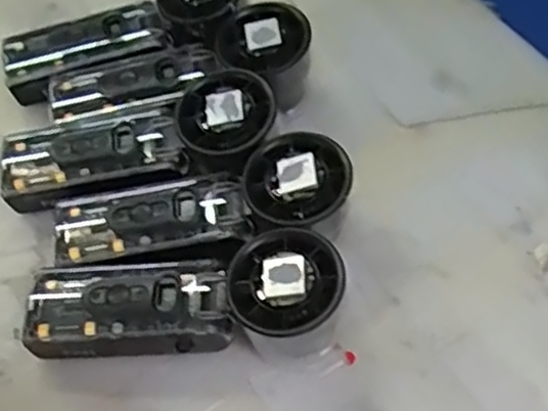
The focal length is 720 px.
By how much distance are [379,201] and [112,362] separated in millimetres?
177

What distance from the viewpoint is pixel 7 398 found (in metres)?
0.380

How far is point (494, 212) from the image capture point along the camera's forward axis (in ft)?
1.409

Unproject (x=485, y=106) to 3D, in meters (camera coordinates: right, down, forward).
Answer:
(0.140, -0.065, 0.478)

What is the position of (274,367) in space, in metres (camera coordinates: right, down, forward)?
(0.000, 0.086, 0.383)

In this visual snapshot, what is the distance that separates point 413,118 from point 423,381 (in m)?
0.176

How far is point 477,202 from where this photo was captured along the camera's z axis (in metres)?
0.433

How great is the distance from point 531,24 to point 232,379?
799mm

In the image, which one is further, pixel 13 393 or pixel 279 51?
pixel 279 51

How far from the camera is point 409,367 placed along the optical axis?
384mm

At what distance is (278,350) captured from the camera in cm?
38.4

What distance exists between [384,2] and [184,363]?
11.88 inches

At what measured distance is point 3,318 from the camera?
1.328ft

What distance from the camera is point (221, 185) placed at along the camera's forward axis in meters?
0.409

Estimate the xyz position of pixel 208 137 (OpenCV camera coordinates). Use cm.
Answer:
(-3.7, -3.8, 40.9)

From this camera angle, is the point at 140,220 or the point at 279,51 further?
the point at 279,51

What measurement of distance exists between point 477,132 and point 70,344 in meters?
0.281

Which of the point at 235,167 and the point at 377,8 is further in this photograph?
the point at 377,8

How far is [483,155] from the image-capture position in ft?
1.492

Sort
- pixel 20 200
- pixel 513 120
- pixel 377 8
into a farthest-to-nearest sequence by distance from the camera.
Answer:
pixel 377 8, pixel 513 120, pixel 20 200

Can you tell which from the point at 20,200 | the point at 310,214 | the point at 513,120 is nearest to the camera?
the point at 310,214

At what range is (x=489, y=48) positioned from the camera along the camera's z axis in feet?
1.655

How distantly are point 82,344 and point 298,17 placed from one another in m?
0.225
